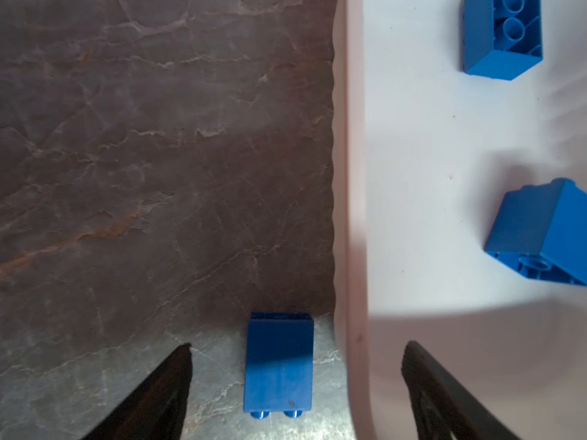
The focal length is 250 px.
[request] Where in the image do you see the glossy white tub, and how far from the camera (in m)?
[reply] (x=427, y=145), 0.149 metres
